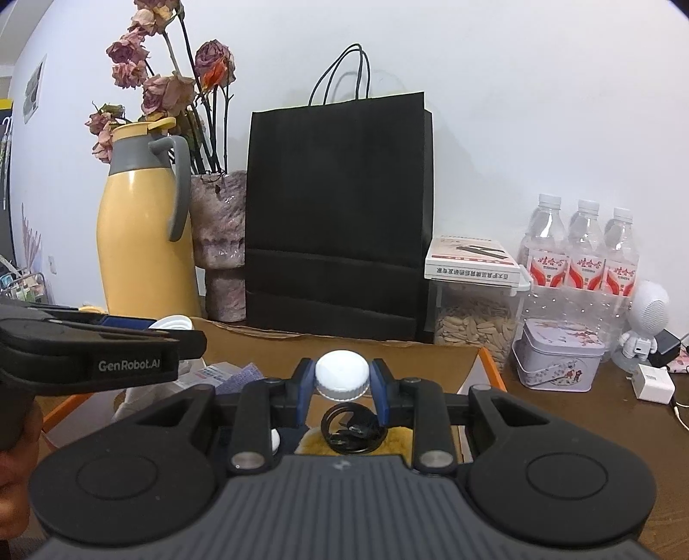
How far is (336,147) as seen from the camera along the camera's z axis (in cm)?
36.8

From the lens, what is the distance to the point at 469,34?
1.118ft

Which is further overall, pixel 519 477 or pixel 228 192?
pixel 228 192

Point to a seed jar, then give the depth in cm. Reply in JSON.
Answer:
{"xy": [474, 323], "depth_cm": 35.1}

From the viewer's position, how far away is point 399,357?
30.7 cm

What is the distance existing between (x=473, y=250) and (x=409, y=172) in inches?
4.50

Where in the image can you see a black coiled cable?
(351,429)

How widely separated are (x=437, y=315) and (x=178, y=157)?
1.158 feet

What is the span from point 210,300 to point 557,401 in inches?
20.68

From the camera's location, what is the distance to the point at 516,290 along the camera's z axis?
0.31m

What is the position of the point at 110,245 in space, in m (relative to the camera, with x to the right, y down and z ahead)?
(-0.288, -0.053, 0.319)

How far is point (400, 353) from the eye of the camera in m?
0.30

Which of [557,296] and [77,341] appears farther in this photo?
[557,296]

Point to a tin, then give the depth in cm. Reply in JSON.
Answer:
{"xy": [558, 360], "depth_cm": 30.7}

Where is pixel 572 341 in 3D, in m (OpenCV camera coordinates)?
(0.270, 0.062, 0.306)

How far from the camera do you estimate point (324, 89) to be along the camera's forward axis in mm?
446

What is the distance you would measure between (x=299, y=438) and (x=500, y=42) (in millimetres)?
558

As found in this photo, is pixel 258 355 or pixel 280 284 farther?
pixel 280 284

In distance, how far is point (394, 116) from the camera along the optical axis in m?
0.32

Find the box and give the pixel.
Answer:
(388, 358)

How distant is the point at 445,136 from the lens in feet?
1.34
